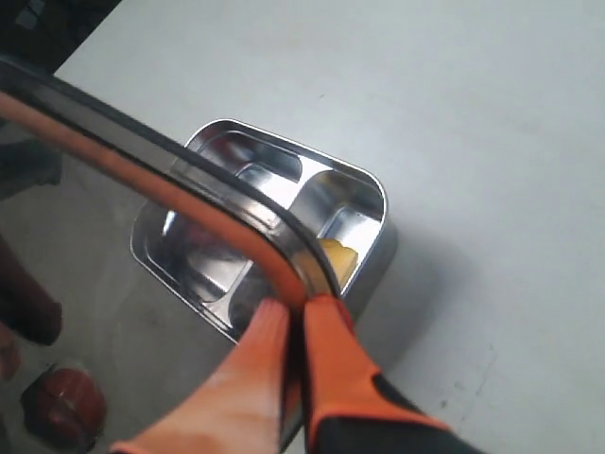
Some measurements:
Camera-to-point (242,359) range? 84 millimetres.
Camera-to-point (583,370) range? 271 millimetres.
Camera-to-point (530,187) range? 331 millimetres.
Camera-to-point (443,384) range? 303 millimetres.
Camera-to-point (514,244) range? 320 millimetres.
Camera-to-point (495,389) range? 288 millimetres.
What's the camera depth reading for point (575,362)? 275 millimetres.
